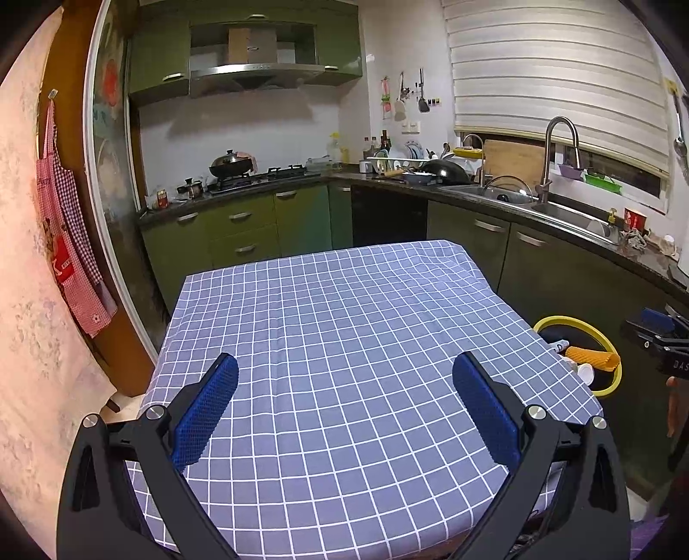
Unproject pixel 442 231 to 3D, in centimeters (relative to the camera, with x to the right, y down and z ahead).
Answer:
(42.9, -22.6, 106.1)

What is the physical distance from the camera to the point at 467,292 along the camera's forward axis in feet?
1.565

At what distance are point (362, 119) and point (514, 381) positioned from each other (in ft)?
7.051

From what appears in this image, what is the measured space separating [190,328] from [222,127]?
1874 millimetres

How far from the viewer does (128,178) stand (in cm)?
112.9

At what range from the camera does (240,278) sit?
547 millimetres

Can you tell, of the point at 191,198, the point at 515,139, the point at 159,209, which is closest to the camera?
the point at 515,139

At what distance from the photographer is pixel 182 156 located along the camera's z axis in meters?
1.557

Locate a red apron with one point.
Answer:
[69, 241]

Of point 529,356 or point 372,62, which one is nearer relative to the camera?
point 529,356

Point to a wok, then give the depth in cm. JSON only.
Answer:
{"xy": [230, 166], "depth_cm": 150.9}

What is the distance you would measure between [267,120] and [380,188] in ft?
4.079

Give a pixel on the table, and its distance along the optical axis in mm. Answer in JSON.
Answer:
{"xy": [344, 310], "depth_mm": 450}

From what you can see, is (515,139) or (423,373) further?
(515,139)

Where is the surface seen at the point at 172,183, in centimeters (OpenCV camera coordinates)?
(-127.5, -75.5, 158.9)

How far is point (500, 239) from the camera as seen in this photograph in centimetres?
82.5

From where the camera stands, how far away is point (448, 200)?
980 mm

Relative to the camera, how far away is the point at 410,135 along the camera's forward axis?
5.368 ft

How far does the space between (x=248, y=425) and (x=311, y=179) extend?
5.400ft

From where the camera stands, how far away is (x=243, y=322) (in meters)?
0.431
